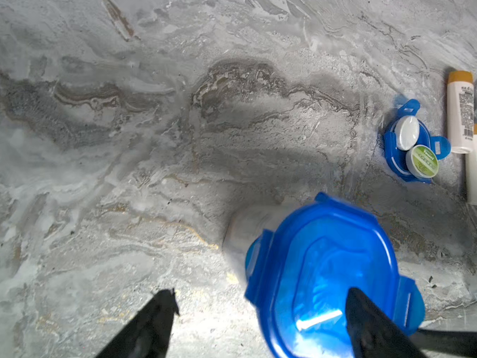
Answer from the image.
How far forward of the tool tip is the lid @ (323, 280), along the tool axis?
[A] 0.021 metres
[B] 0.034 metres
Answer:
A
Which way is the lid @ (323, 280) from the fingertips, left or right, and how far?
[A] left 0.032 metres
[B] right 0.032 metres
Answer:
B
